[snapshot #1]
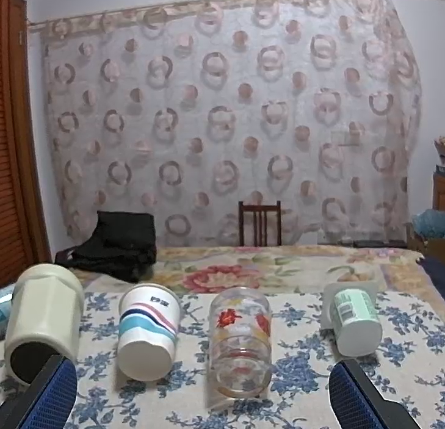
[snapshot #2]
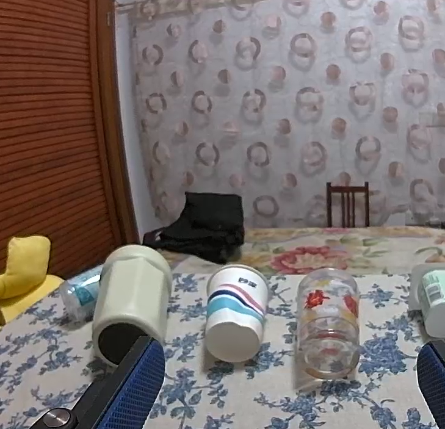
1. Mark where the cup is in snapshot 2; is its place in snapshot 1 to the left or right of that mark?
left
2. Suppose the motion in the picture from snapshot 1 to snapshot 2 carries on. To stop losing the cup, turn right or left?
right
